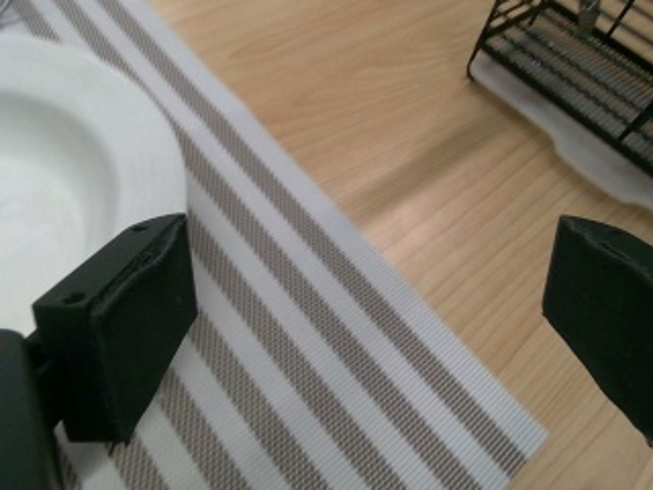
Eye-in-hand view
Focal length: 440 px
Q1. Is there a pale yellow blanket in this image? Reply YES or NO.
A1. NO

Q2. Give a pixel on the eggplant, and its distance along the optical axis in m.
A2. I can't answer that: there isn't an eggplant in the photo.

